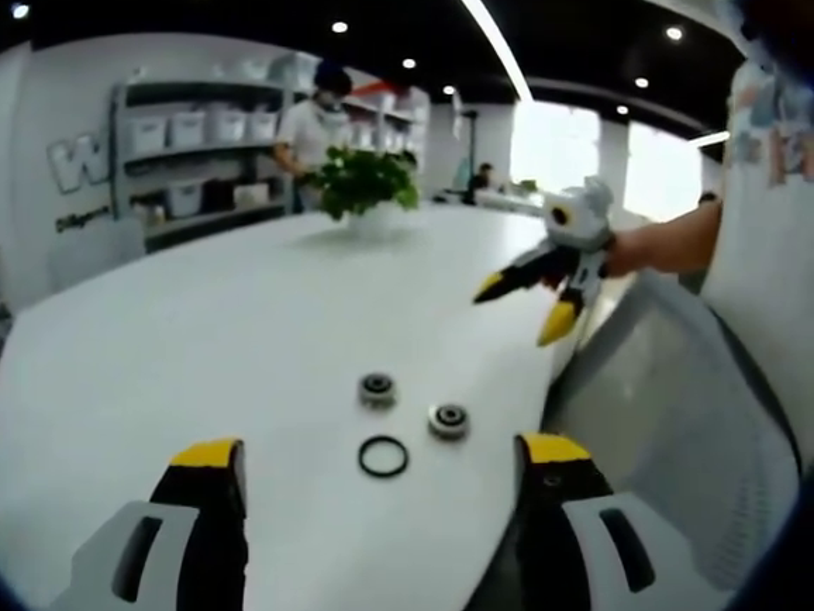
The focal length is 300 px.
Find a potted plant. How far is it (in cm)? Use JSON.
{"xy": [361, 182], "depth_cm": 82.6}
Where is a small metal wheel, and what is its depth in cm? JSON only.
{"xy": [449, 421], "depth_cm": 26.4}
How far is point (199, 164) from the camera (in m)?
2.084
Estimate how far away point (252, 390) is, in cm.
32.2
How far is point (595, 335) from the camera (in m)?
0.289
